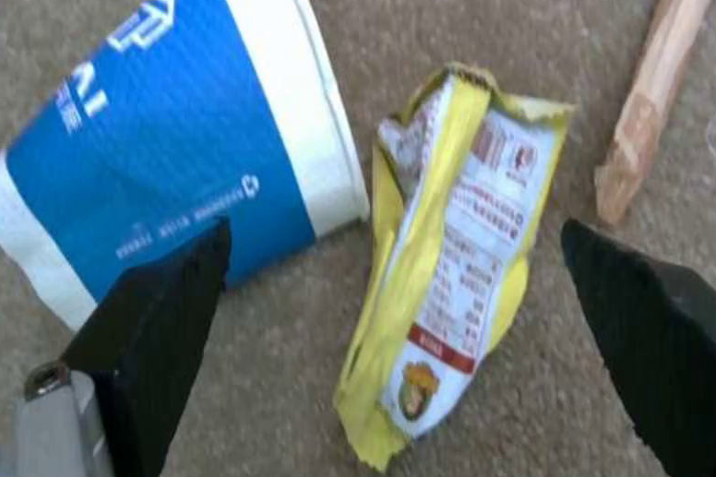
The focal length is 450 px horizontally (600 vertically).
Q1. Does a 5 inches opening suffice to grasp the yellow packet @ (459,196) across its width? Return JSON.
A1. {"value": true}

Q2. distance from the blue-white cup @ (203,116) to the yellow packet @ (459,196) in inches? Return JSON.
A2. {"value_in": 3.3}

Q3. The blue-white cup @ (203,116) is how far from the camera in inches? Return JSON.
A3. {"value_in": 5.4}

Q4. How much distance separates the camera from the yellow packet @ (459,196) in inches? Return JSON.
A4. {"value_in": 5.7}

